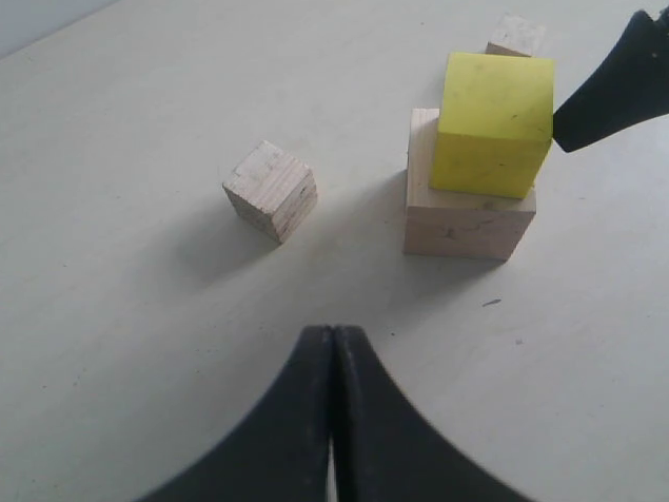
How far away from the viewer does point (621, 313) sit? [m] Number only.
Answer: 0.373
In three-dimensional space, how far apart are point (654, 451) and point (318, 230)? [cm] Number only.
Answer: 27.0
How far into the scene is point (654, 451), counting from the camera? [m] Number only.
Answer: 0.337
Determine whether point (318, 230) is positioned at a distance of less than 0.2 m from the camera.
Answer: no
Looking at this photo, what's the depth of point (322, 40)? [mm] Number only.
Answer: 501
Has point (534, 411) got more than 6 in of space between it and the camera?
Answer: yes
